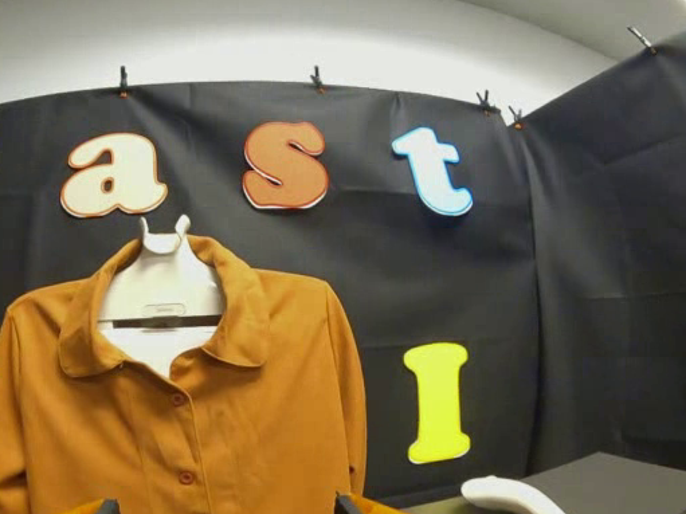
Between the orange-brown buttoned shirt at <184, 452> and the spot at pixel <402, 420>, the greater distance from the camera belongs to the spot at pixel <402, 420>.
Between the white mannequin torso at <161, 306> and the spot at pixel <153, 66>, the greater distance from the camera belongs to the spot at pixel <153, 66>.
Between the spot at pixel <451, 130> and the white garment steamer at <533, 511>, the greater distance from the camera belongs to the spot at pixel <451, 130>.
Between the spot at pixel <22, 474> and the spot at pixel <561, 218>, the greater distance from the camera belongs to the spot at pixel <561, 218>.
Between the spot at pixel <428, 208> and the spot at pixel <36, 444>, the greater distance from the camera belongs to the spot at pixel <428, 208>.
